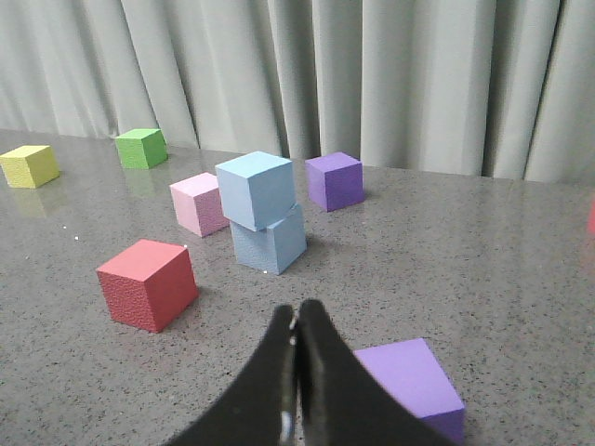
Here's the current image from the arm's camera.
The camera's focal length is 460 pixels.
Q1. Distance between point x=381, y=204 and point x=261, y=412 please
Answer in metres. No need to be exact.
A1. Approximately 0.59 metres

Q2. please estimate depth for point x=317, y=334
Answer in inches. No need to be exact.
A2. Approximately 4 inches

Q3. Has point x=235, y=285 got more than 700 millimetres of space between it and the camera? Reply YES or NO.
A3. NO

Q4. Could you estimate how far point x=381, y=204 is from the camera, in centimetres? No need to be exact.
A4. Approximately 64 centimetres

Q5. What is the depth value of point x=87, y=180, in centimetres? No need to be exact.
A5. Approximately 84 centimetres

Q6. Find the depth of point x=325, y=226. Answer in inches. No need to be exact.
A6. Approximately 23 inches

